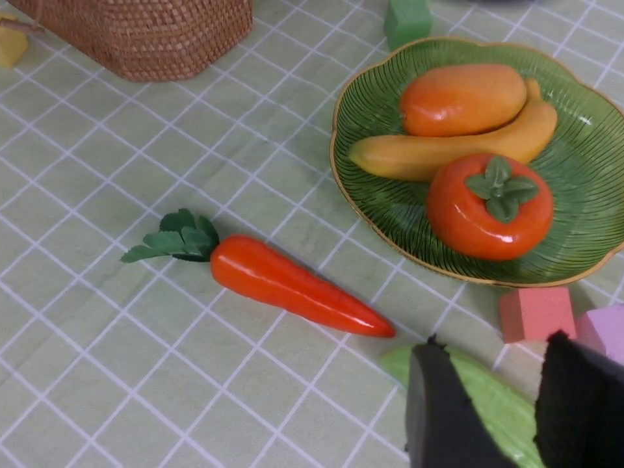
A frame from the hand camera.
Input: Tell me the width of the persimmon near (489, 207) in the real world. Tell me briefly.
Output: It measures about 3.3 inches.
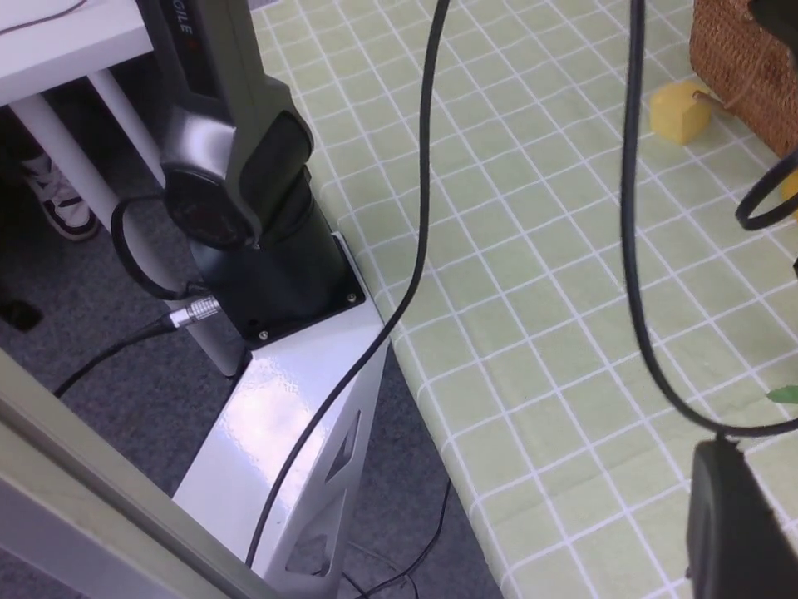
Input: Tell me the width of the yellow cube in the real world. Tell me briefly.
Output: It measures about 1.9 inches.
